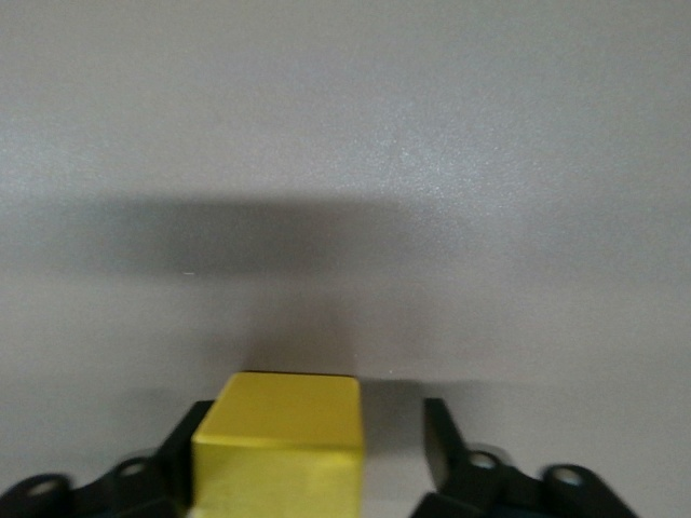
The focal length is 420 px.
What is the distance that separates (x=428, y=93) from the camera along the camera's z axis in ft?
0.469

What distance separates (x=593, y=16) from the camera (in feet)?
0.460

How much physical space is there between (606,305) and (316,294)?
10.7 centimetres

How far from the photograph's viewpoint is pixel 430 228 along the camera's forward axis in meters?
0.149

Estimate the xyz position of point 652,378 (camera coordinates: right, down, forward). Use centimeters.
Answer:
(11.6, 4.5, 15.8)

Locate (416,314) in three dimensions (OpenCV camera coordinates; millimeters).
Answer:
(25, 20, 154)

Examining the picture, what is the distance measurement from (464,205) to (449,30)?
59 millimetres

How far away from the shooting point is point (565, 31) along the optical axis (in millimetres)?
141

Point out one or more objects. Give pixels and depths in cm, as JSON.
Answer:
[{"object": "block", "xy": [283, 432], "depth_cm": 12.0}]

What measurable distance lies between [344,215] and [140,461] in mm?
96

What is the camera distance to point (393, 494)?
0.536 feet

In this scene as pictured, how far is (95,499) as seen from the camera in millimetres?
103

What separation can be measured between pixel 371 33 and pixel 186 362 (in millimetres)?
134

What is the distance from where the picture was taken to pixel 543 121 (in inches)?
5.70

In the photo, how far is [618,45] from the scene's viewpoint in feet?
0.464
